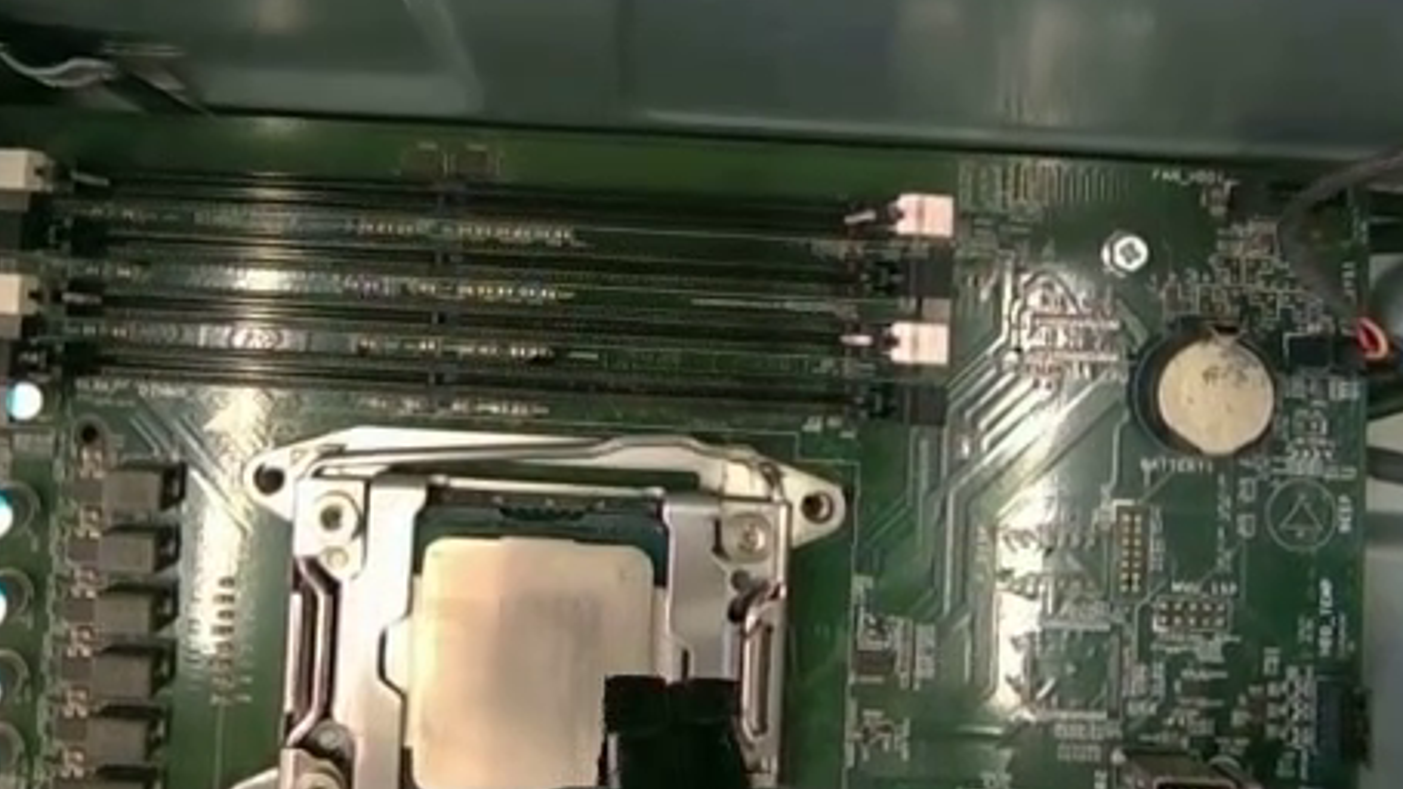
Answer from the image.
<question>Check whether the coin battery measures more than 5.5 centimeters from side to side. Answer in JSON.</question>
<answer>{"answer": false}</answer>
<question>Now find how far the cpu cover at (325, 614) is from the coin battery at (1210, 392). Report lengths in centimeters. Answer in JSON.</question>
<answer>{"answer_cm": 15.4}</answer>
